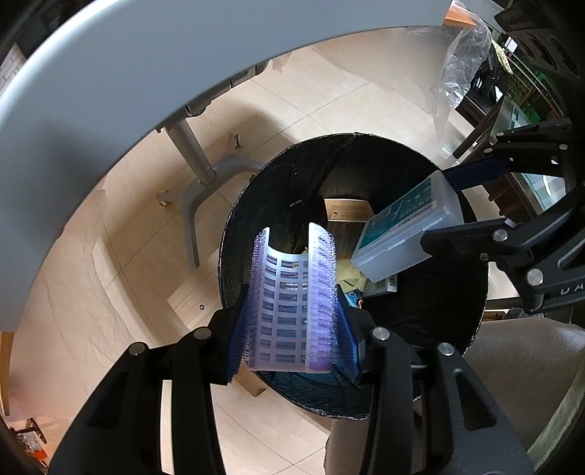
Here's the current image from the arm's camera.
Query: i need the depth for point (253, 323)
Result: ~9.0 cm.
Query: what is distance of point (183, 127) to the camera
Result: ~46.5 cm.
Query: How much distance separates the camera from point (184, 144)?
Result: ~50.5 cm.
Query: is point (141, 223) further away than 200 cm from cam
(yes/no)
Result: No.
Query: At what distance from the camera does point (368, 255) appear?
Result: ~14.4 cm.
